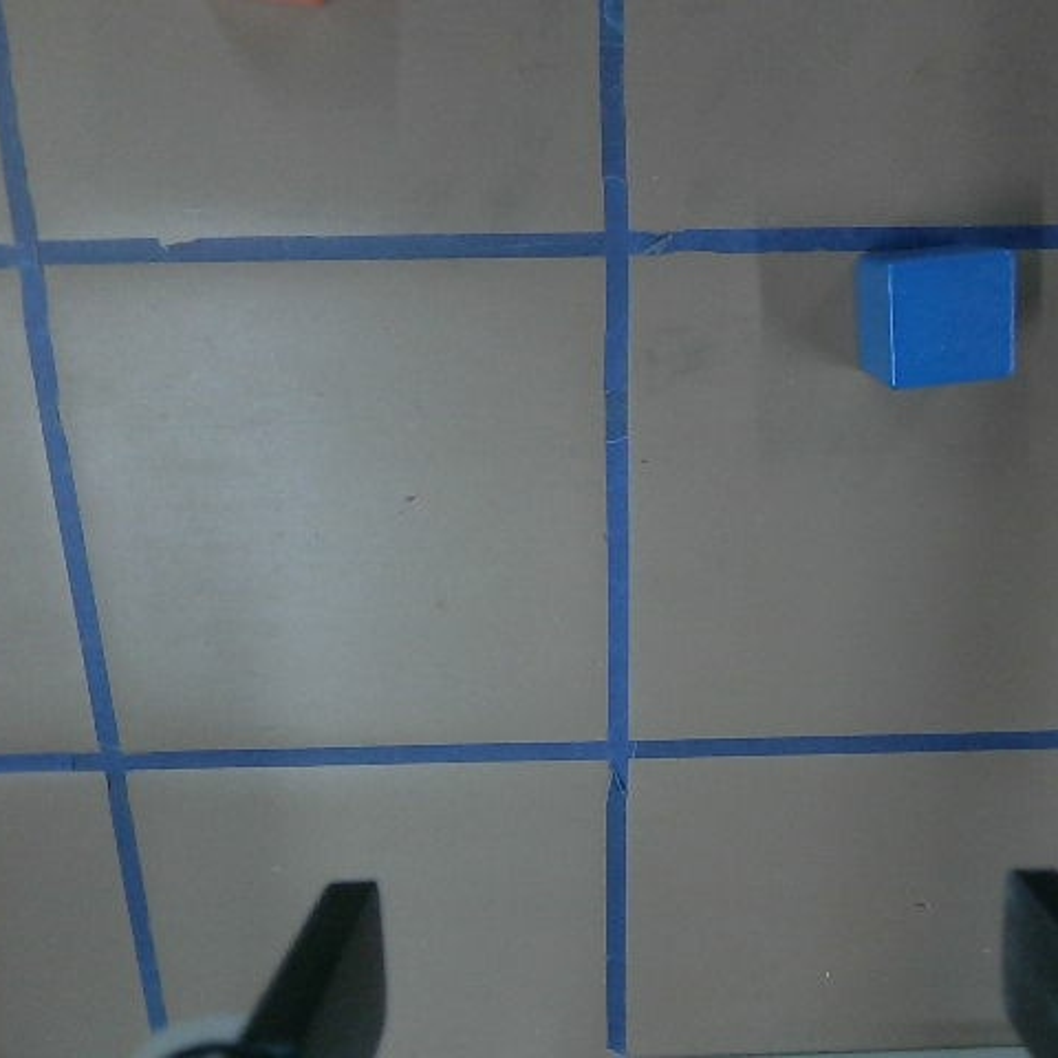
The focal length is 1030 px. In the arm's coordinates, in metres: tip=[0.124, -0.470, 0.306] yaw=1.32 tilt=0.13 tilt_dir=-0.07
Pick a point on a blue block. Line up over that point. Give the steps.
Blue block: pixel (937, 309)
Spot straight below the gripper: (621, 496)
Offset right in the picture ≈ 0.121 m
Offset up in the picture ≈ 0.080 m
Picture right, in the arm's axes = (cos(yaw), sin(yaw)) = (cos(1.32), sin(1.32)) = (0.248, 0.969)
Picture up, in the arm's axes = (-sin(yaw), cos(yaw)) = (-0.969, 0.248)
Move = offset right · picture right + offset up · picture up = 0.121 · (0.248, 0.969) + 0.080 · (-0.969, 0.248) = (-0.048, 0.137) m
Goal = tip + move = (0.124, -0.470) + (-0.048, 0.137) = (0.076, -0.333) m
Distance to move = √((-0.048)² + 0.137²) = 0.145 m
Lined up before the move (within 0.02 m)? 0.145 ≥ 0.02, so no
